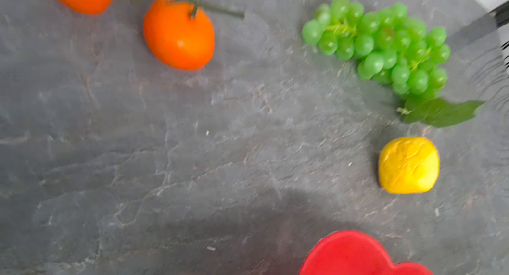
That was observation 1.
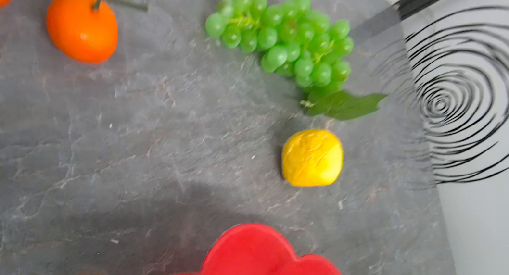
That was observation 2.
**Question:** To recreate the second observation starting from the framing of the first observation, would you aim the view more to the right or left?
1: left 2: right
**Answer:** 2

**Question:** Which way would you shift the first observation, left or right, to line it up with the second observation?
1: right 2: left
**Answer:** 2

